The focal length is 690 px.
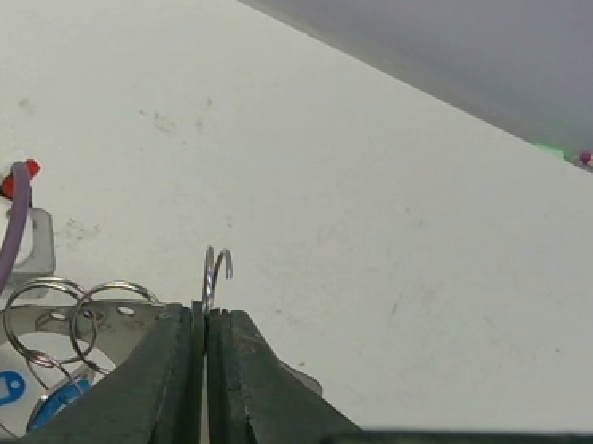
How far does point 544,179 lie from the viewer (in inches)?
29.18

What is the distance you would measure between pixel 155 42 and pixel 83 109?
4.77 inches

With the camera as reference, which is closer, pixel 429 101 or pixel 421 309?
pixel 421 309

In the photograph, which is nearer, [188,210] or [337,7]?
[188,210]

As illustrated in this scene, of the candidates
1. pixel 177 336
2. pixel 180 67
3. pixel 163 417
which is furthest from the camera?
pixel 180 67

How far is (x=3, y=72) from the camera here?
1.966 ft

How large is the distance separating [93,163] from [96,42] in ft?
0.499

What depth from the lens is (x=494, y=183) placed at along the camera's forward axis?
0.714 m

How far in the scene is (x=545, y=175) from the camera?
29.40 inches

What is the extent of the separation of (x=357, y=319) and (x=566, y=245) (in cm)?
25.0

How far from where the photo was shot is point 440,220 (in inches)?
26.03

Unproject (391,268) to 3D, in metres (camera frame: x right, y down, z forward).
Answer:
(0.080, 0.040, 0.610)

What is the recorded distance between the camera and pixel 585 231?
0.715 metres

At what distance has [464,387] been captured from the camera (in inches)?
22.20

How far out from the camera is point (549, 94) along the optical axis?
76.8 centimetres

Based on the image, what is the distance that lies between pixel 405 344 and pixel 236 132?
0.799 feet

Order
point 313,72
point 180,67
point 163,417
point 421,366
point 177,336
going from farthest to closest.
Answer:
point 313,72 → point 180,67 → point 421,366 → point 177,336 → point 163,417

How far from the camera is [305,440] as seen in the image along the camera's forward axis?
75 millimetres

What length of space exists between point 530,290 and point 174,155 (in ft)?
1.117

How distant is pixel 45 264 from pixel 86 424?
0.885 feet

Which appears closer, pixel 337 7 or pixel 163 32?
pixel 163 32

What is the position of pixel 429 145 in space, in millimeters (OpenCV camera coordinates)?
(131, -77, 718)

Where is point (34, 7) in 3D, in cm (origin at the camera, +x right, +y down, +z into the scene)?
(-25.8, -21.2, 65.7)
